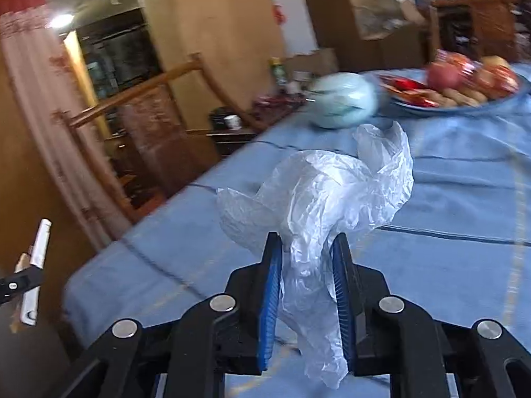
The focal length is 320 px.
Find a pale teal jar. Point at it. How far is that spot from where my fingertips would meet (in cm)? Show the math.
Where the fingertips would meet: pixel (312, 250), depth ≈ 12.9 cm
Pale teal jar: pixel (342, 99), depth ≈ 56.2 cm
Ahead = object depth − fingertip depth = 56.2 − 12.9 = 43.3 cm
Right of the fingertips ≈ 5.7 cm
Down from the fingertips ≈ -14.7 cm
Total distance = √(ahead² + right² + down²) = √(43.3² + 5.7² + (-14.7)²) = 46.1 cm
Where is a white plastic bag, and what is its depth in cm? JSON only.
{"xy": [316, 196], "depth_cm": 12.2}
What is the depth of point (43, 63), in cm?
115.8
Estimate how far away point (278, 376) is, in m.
0.188
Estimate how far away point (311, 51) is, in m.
2.505
